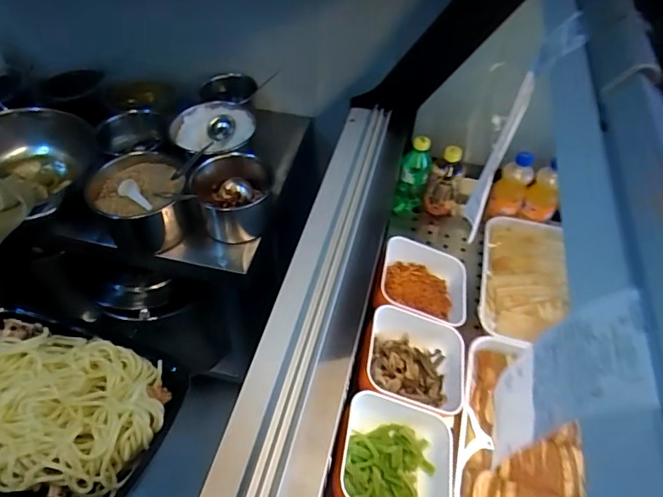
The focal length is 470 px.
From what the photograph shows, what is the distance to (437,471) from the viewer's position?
0.687m

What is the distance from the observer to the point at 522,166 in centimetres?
100.9

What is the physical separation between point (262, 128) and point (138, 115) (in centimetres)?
29.1

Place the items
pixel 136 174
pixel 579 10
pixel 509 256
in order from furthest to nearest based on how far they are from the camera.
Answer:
1. pixel 509 256
2. pixel 136 174
3. pixel 579 10

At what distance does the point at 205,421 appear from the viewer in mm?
1277

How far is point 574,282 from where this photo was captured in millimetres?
255

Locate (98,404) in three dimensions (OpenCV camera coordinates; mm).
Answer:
(-173, 116, 338)

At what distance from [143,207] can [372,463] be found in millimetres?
562

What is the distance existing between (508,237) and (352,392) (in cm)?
54.5

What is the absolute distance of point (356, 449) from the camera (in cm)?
68.4

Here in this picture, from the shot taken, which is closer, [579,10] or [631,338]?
[631,338]

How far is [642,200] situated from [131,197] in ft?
2.583

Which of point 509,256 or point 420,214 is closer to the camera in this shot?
point 509,256

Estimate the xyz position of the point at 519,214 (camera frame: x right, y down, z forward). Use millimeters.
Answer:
(404, -73, 1066)

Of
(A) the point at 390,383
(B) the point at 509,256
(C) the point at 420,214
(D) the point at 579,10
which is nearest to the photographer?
(D) the point at 579,10

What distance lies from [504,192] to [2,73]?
1260 mm

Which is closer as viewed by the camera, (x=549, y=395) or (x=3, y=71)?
(x=549, y=395)

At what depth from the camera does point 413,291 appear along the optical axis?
87.7cm

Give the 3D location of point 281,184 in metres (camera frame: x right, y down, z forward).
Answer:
(-0.108, -0.137, 1.005)

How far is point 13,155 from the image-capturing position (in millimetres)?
1003

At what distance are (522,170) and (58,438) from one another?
0.956m

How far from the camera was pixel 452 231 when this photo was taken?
1.077 meters

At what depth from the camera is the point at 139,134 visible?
105.5 centimetres
